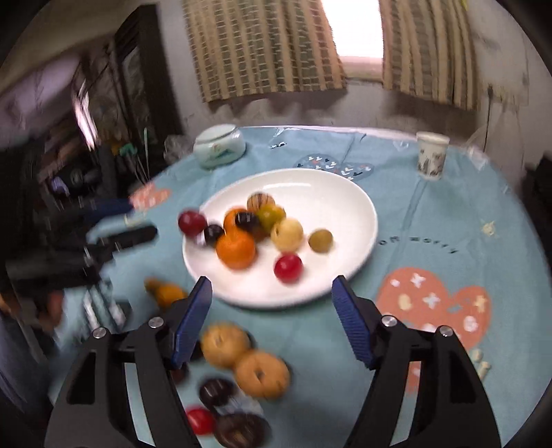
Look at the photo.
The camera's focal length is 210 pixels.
Any idea how wide the red tomato seen at (288, 268) is? (Unit: m)
Answer: 0.03
Work out how far the red tomato seen at (288, 268) is from the camera's viewpoint. (Unit: m)
Answer: 0.21
How far away from the viewer does the white plate seen at (323, 200) sit? (Unit: m)
Answer: 0.32
What's the camera depth reading for the yellowish fruit seen at (286, 235)? (Unit: m)
Answer: 0.24
